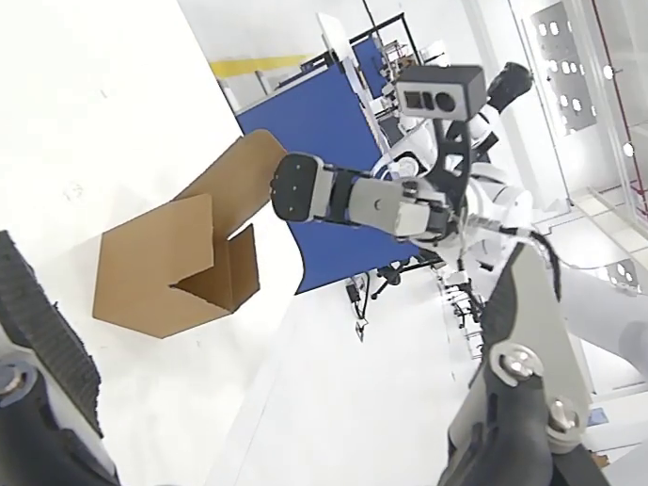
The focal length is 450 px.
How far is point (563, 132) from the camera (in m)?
6.43
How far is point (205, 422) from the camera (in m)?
0.44
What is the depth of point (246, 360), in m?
0.54
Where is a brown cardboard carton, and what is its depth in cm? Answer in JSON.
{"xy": [173, 270], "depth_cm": 34.5}
